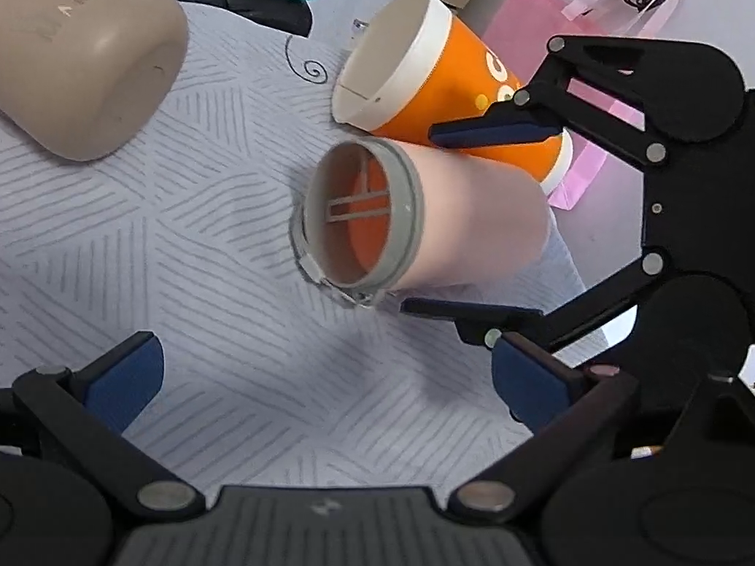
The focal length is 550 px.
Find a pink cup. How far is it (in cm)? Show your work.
Position in the image: (470, 228)
Opposite edges: (408, 291), (434, 148)
Span in pixels = √((434 - 408)² + (291 - 148)²) = 145 px
Real span ≈ 5.7 cm
Distance from the camera = focal length × real span / span in pixels = 550 × 5.7 / 145 = 21.6 cm
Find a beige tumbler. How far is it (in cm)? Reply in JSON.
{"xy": [47, 31], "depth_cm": 15.1}
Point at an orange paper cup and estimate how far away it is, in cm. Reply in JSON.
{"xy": [433, 90], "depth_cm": 26.0}
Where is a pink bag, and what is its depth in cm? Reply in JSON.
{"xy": [594, 17], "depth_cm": 74.3}
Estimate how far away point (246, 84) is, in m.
0.278
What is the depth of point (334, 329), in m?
0.210
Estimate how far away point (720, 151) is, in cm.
14.4
